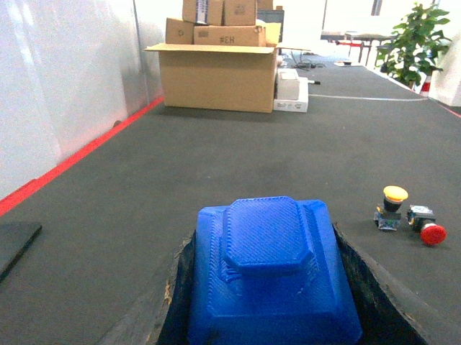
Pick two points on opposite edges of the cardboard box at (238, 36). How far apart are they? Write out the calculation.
Real size ≈ 27.3 cm
Opposite edges: (194, 36), (265, 36)
Apparent size = 265 − 194 = 71 px
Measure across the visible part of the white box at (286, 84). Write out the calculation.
Real size ≈ 8.6 cm
Opposite edges: (277, 84), (299, 84)
Apparent size = 299 − 277 = 22 px
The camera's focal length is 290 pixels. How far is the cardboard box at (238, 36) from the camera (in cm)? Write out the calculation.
Distance = focal length × real size / apparent size = 290 × 27.3 / 71 = 111.5 cm
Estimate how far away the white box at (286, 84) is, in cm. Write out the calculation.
Distance = focal length × real size / apparent size = 290 × 8.6 / 22 = 113.4 cm
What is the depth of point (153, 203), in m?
0.617
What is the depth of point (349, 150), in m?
0.870
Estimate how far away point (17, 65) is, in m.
0.653
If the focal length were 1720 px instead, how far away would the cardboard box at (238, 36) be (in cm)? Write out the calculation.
Distance = focal length × real size / apparent size = 1720 × 27.3 / 71 = 661.4 cm
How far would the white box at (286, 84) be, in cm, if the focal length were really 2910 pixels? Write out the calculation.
Distance = focal length × real size / apparent size = 2910 × 8.6 / 22 = 1137.5 cm
